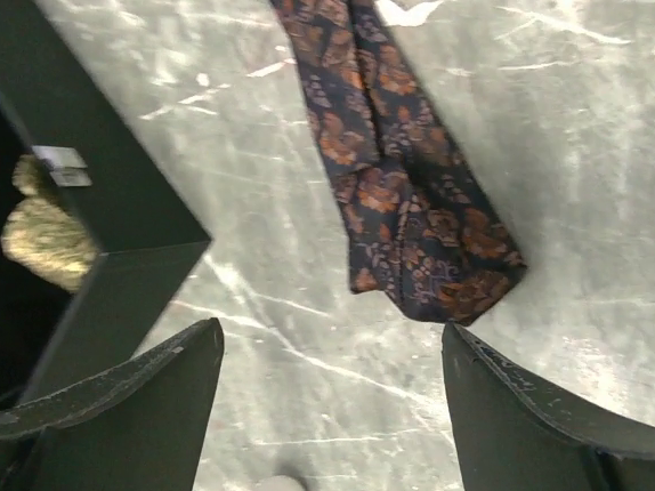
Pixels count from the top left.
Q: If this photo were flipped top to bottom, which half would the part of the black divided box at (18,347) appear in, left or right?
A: left
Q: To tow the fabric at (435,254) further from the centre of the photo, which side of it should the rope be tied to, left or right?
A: right
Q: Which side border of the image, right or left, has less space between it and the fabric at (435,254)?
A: right
